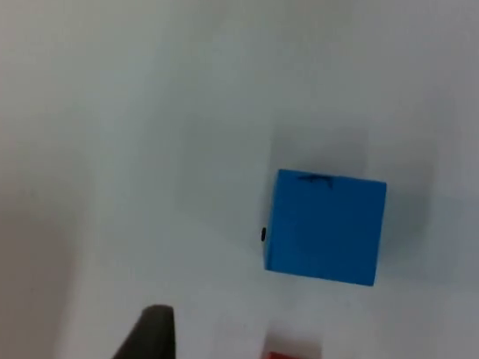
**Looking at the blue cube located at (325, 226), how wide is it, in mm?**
51

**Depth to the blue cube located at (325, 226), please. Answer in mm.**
250

